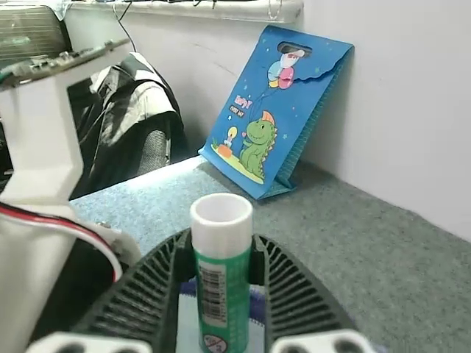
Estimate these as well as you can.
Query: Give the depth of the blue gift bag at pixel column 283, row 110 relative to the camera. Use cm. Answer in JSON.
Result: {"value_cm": 50.0}
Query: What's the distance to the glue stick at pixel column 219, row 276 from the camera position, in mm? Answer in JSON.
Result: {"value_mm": 115}
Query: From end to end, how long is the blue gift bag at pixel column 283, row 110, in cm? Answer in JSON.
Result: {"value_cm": 25.6}
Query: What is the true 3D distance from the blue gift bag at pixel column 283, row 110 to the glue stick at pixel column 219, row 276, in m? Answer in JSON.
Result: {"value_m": 0.413}
